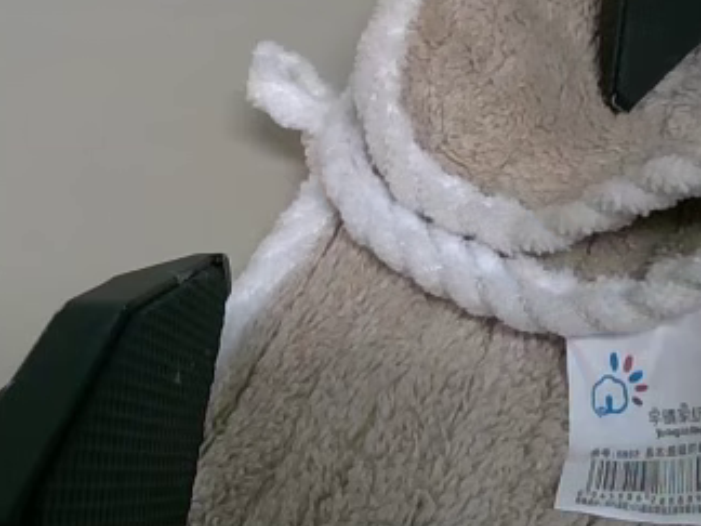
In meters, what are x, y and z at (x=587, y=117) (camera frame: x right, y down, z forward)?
(0.047, -0.029, 0.164)

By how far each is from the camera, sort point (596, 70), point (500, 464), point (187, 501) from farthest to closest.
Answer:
point (596, 70)
point (500, 464)
point (187, 501)

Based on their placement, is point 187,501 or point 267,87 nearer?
point 187,501

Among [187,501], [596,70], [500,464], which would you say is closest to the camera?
[187,501]

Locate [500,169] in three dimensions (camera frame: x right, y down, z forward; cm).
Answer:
(2.8, -1.7, 15.6)

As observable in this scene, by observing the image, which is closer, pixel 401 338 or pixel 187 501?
pixel 187 501

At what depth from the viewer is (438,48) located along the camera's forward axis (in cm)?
16.1

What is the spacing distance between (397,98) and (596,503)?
78mm

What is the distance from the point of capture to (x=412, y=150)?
0.15 m

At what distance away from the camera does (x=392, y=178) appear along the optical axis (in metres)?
0.15

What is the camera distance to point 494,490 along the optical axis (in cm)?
12.4

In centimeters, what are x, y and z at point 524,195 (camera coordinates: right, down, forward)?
(3.1, -1.2, 15.0)

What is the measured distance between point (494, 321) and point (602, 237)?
0.03 m

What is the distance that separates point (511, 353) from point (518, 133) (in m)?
0.04

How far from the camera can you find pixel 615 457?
0.12m

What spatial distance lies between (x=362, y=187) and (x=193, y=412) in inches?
3.03

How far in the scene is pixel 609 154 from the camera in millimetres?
157

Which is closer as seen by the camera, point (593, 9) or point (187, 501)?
point (187, 501)

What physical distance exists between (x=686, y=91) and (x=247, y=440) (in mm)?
108

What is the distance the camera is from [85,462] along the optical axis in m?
0.07

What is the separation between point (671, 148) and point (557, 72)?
3.5 centimetres

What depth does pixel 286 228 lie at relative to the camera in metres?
0.17

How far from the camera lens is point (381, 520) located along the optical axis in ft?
0.41
